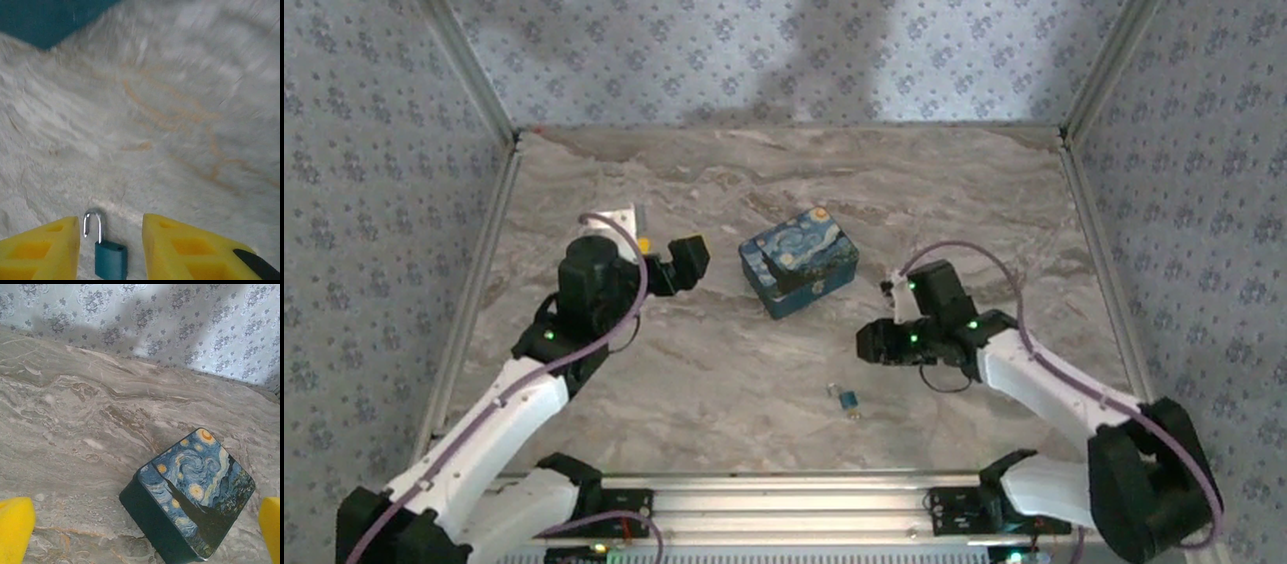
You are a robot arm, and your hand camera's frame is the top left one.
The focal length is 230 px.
Operator: What depth does the camera see the padlock at (110, 260) at?
A. 16.4 centimetres B. 35.3 centimetres C. 11.2 centimetres D. 24.0 centimetres
Robot: A
Operator: Looking at the wrist camera feed, what's the up/down separation between the padlock at (110, 260) and the gripper's pointing line?
A. up: 7.7 centimetres B. down: 7.7 centimetres
Robot: B
